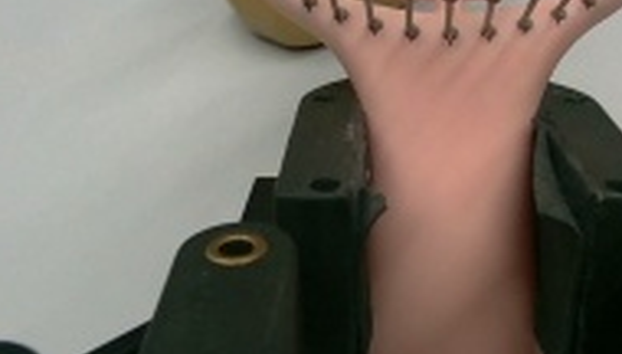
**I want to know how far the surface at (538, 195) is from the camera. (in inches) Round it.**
4 inches

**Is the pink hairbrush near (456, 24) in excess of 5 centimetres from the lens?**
yes

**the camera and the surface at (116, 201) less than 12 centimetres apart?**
no

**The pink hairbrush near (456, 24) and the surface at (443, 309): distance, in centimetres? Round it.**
4 centimetres

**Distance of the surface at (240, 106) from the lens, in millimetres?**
253 millimetres

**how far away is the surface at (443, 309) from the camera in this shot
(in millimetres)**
93 millimetres

